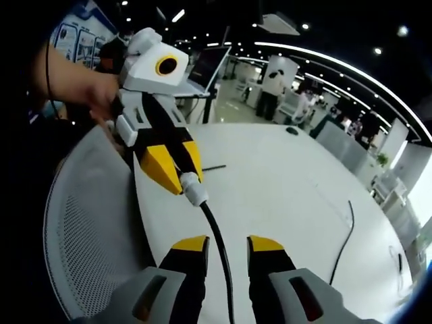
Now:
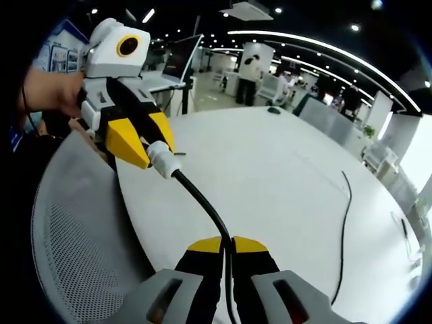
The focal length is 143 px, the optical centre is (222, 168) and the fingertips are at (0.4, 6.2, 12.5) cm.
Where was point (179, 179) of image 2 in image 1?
[203, 208]
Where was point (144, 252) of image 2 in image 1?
[150, 250]
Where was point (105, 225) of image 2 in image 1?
[116, 219]
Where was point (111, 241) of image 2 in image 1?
[118, 234]
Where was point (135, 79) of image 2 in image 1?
[169, 98]
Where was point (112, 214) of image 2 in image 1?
[123, 210]
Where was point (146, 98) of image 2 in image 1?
[179, 123]
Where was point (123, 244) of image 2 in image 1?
[130, 238]
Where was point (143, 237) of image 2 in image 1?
[152, 236]
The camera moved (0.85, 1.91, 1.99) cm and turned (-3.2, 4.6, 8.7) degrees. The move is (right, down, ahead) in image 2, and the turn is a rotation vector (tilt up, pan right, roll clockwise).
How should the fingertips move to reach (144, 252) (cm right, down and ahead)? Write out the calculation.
In image 1: (150, 250)
Lens distortion: too large to triangulate
Depth ≈ 19.9 cm
Right of the camera ≈ -14.2 cm
Down from the camera ≈ 15.5 cm
From the fingertips = (right, down, depth) − fingertips = (-14.2, 15.5, 19.9) − (0.4, 6.2, 12.5) = (-14.6, 9.3, 7.4) cm
Would the fingertips close on that exact spot? no
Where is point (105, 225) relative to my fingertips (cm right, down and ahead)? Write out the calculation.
In image 1: (116, 219)
Lens distortion: too large to triangulate
Depth ≈ 18.8 cm
Right of the camera ≈ -22.3 cm
Down from the camera ≈ 10.9 cm
From the fingertips = (right, down, depth) − fingertips = (-22.3, 10.9, 18.8) − (0.4, 6.2, 12.5) = (-22.7, 4.7, 6.3) cm
Would the fingertips close on that exact spot? no
